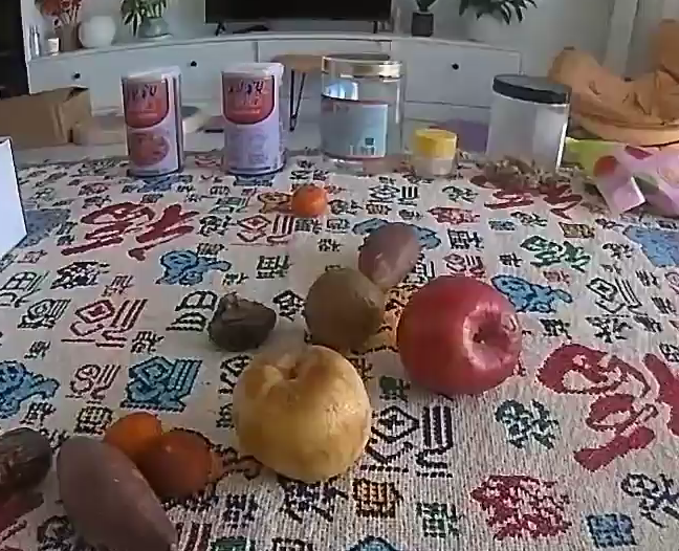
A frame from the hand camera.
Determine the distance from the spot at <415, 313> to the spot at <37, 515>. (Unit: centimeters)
22.1 cm
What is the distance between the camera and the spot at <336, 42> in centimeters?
283.9 cm
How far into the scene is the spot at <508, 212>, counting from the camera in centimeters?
61.6 cm
